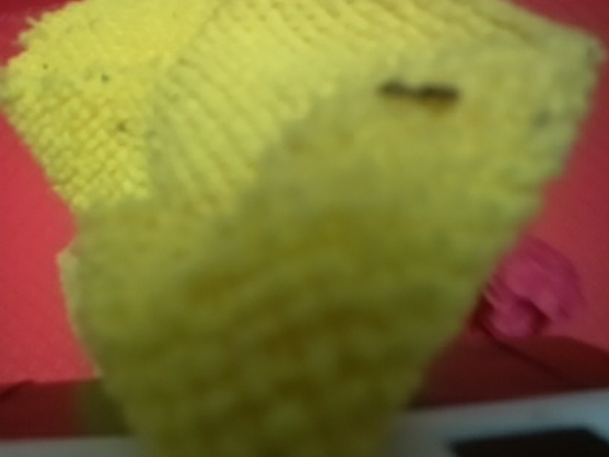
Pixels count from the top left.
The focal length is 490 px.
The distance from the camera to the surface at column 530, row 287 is 16.6cm.
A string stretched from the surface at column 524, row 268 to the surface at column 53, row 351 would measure 18.2cm.
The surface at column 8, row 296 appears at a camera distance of 18.9cm.
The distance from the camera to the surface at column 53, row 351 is 18.9cm.
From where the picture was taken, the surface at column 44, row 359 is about 18.9cm away.
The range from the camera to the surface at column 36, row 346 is 18.9cm.
